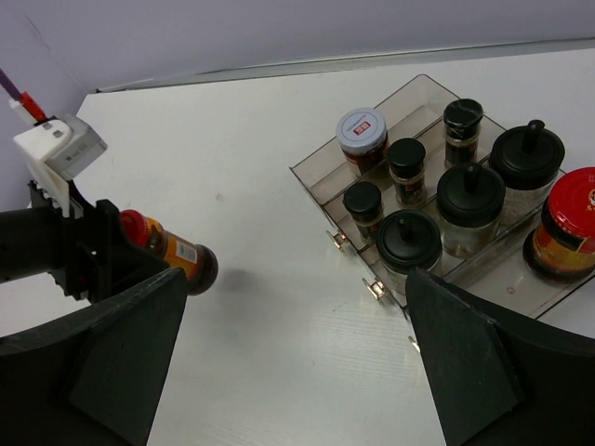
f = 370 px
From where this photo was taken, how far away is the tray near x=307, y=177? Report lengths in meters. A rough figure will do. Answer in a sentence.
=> Seen from the camera, the tray near x=307, y=177 lies at a depth of 0.53 m.
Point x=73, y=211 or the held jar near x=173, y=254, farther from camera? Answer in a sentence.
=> Of point x=73, y=211 and the held jar near x=173, y=254, the camera is farther from the held jar near x=173, y=254.
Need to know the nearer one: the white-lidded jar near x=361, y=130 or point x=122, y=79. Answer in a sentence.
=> Of the white-lidded jar near x=361, y=130 and point x=122, y=79, the camera is closer to the white-lidded jar near x=361, y=130.
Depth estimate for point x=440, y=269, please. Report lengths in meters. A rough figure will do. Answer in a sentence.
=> The estimated depth of point x=440, y=269 from the camera is 0.40 m.
